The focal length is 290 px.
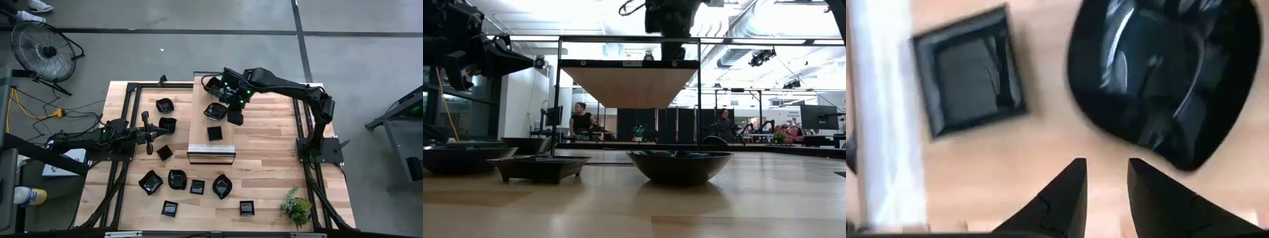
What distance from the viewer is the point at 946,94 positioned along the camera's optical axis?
17.3 centimetres

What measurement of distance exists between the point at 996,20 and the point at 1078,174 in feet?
0.382

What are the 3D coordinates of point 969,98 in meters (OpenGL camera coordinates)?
(-0.050, 0.011, -0.171)

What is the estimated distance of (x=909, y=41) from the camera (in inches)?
7.56

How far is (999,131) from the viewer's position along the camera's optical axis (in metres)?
0.172

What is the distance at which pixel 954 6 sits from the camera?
18.3 cm

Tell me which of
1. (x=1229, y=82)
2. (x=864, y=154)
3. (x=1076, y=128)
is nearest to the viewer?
(x=1229, y=82)

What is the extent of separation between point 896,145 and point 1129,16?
162 millimetres

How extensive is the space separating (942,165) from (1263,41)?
0.623 ft

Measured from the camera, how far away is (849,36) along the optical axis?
202 mm

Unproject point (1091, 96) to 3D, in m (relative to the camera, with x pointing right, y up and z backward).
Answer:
(0.017, 0.010, -0.139)

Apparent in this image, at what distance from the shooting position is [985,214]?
6.90 inches

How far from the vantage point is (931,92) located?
0.173 m

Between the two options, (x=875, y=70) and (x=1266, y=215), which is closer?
(x=1266, y=215)

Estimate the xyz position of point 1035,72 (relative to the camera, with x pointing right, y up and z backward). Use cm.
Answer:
(-1.2, 2.6, -16.6)

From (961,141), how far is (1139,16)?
0.405 feet

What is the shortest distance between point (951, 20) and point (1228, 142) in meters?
0.173

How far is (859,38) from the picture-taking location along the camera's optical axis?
198 millimetres

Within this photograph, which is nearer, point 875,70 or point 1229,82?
point 1229,82

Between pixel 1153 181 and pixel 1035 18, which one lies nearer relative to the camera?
pixel 1153 181

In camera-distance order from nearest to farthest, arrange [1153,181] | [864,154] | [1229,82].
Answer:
[1153,181], [1229,82], [864,154]

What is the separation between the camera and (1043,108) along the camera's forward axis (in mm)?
164

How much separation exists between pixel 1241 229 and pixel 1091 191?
10.8cm
